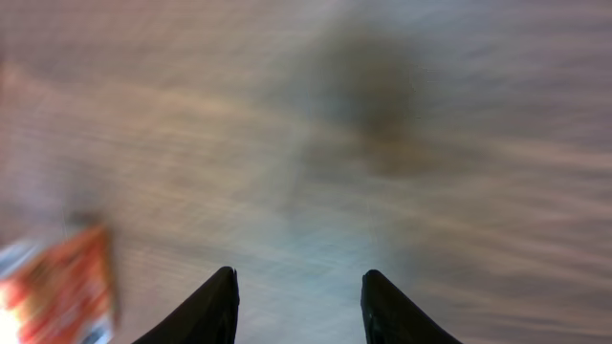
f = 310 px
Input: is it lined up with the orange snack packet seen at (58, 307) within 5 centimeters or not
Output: no
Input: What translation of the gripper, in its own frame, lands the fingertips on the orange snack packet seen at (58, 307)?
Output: left: 11.3 centimeters, down: 4.5 centimeters, forward: 3.0 centimeters
